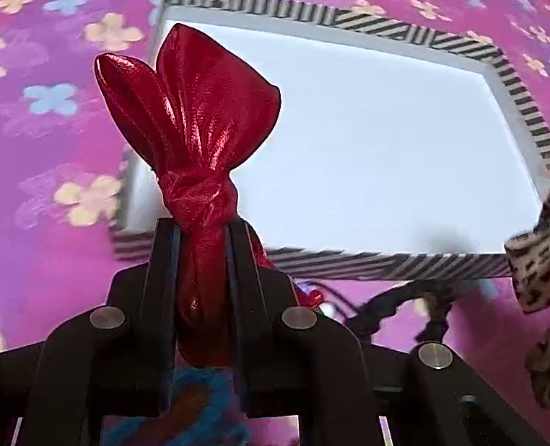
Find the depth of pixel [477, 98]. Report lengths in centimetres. 38.7 cm.
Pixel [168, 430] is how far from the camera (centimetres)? The camera is 19.1 cm from pixel [168, 430].
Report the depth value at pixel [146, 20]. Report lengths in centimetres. 33.7 cm or so.
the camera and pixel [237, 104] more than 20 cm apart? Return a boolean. false
